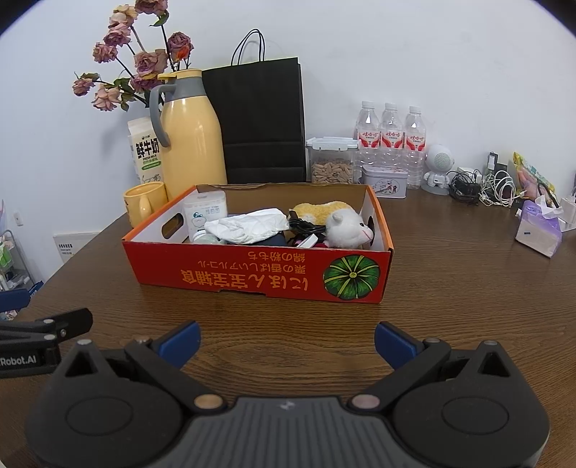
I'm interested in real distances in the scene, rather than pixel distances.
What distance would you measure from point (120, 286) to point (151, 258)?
0.308ft

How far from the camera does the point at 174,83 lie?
41.0cm

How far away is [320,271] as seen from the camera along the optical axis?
27.6 cm

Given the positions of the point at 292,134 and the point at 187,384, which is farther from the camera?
the point at 292,134

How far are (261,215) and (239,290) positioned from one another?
128 mm

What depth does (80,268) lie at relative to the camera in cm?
38.6

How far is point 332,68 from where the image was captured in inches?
21.88

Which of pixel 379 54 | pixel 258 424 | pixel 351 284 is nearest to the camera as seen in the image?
pixel 258 424

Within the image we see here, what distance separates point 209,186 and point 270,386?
1.294 ft

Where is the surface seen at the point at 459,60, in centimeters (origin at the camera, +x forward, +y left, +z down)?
(46.8, -47.3, -55.2)

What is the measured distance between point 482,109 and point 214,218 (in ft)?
2.574

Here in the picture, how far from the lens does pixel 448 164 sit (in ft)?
1.918

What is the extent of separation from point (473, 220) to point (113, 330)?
68.2cm

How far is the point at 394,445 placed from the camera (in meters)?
0.040

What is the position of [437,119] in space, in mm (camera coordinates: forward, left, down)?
(582, -412, -389)

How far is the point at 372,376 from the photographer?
0.212m

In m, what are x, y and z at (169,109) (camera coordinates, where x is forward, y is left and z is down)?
(0.430, 0.236, -0.297)

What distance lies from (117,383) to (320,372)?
19.5 centimetres

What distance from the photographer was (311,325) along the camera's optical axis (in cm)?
27.0

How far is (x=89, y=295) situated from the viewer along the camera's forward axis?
1.060 ft

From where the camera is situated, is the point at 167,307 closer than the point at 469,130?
Yes

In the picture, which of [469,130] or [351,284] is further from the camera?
[469,130]

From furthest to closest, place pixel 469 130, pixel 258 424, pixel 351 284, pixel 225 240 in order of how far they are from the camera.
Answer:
pixel 469 130 → pixel 225 240 → pixel 351 284 → pixel 258 424
